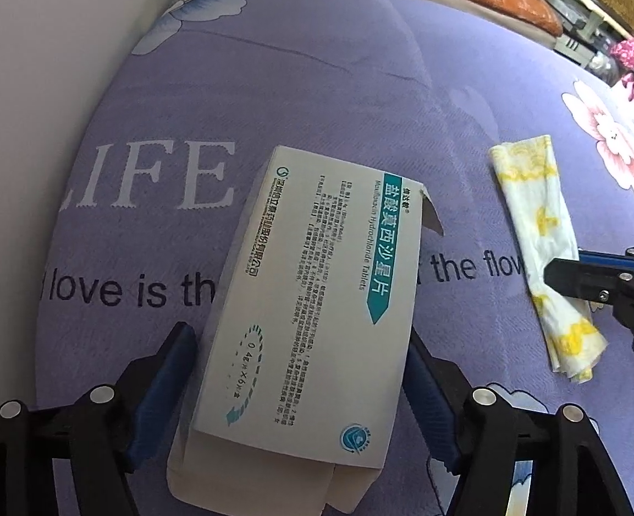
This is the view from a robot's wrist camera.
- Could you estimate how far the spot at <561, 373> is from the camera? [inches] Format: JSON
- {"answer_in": 5}
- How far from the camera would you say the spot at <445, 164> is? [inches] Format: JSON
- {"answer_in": 7}
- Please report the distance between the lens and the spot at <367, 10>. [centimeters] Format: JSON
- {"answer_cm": 23}
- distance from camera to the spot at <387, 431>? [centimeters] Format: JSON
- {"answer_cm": 9}
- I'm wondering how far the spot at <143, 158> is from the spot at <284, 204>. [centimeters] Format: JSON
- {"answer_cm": 8}
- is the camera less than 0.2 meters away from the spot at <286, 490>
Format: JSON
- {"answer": true}
